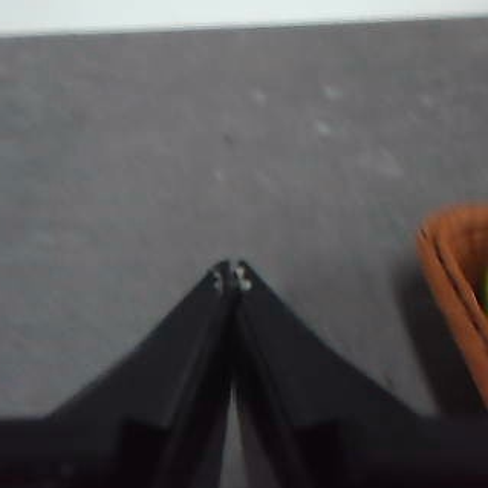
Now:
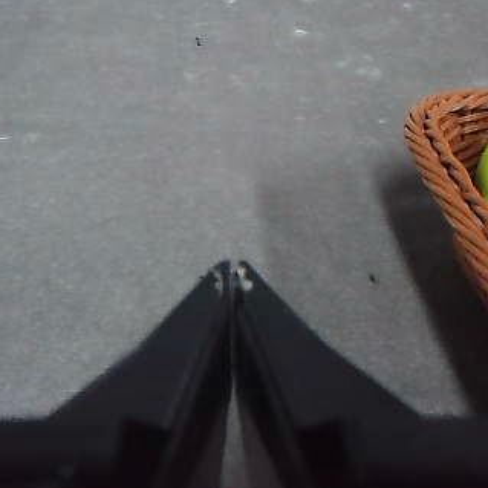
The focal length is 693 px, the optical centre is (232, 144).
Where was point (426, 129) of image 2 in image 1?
[436, 248]
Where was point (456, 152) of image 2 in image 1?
[464, 266]
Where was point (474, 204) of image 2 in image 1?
[478, 322]
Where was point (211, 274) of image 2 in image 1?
on the gripper
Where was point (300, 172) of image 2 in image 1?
[322, 273]
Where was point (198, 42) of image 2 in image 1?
[227, 139]
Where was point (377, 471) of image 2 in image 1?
on the gripper
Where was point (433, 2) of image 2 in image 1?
[452, 97]
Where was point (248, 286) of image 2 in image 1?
on the gripper
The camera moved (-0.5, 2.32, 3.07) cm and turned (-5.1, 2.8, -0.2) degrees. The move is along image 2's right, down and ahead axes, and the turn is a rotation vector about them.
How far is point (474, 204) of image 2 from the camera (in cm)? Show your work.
Same point in image 1: (478, 322)
Lens distortion: small
Corrected for the turn = (478, 322) rotated by (5.1, -2.8, 0.2) degrees = (436, 256)
Parallax in y = 256 - 204 = 52 px
Pixels from centre = 256 - 144 = 112 px
Depth = (focal length * move down - pixels from centre * move ahead) / parallax = (693 * 2.32 - 112 * 3.07) / 52 = (1607.76 - 343.84) / 52 = 1263.92 / 52 = 24.3 cm
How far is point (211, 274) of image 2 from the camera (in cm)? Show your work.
Same point in image 1: it moves with the camera, so can't triangulate
Depth ≈ 12.5 cm
